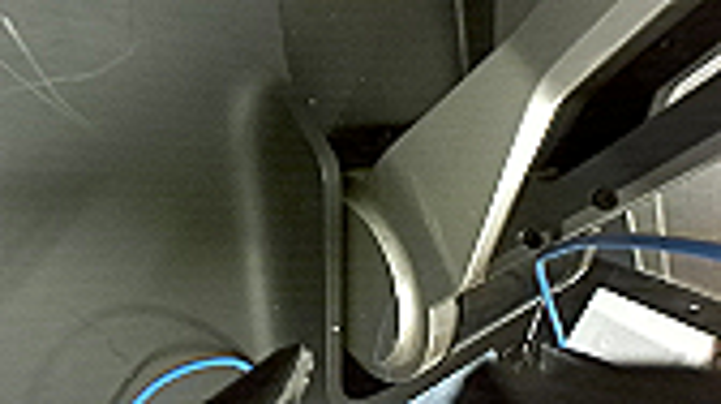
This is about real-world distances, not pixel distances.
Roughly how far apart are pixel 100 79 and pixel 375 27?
183 mm

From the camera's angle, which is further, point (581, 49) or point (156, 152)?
point (156, 152)

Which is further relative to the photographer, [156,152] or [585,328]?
[585,328]

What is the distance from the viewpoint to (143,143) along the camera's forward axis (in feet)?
0.59

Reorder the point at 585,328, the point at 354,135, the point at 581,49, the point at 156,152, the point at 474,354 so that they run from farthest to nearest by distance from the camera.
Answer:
the point at 585,328
the point at 474,354
the point at 354,135
the point at 156,152
the point at 581,49

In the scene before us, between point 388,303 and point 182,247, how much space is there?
110mm

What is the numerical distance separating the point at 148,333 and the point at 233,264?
5.4 centimetres

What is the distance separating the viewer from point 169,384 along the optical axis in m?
0.21

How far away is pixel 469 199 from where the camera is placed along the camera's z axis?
17.3 centimetres

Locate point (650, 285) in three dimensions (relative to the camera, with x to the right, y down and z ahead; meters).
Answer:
(0.633, 0.158, 0.821)

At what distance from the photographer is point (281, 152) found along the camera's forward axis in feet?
0.66

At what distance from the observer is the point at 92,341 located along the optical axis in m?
0.18

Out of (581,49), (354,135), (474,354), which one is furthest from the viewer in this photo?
(474,354)

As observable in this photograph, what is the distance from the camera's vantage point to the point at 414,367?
200 mm

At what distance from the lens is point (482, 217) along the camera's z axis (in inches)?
6.68

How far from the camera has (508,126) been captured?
0.535 ft

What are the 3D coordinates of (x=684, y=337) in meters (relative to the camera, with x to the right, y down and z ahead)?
(0.653, 0.248, 0.758)

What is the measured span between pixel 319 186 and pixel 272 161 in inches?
1.26

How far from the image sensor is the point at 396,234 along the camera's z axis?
0.632 feet

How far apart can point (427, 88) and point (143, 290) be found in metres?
0.25

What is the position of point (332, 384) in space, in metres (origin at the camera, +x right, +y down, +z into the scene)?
(-0.014, 0.108, 0.241)

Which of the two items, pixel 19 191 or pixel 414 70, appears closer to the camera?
pixel 19 191

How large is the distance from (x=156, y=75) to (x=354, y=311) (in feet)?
0.52
